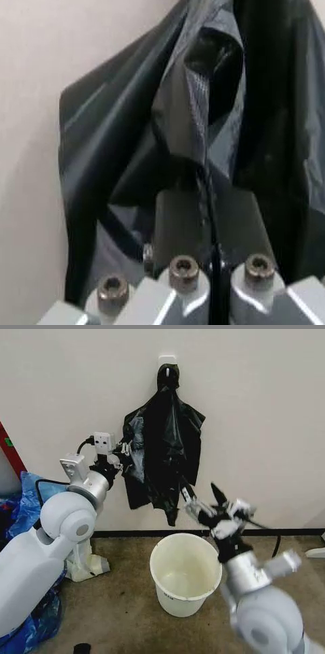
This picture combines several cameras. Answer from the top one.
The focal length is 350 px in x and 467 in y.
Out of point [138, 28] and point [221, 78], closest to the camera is point [221, 78].
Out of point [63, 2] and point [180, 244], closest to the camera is point [180, 244].
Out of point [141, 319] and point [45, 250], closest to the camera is point [141, 319].
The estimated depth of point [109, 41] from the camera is 237 mm.
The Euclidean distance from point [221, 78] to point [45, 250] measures 175 mm.
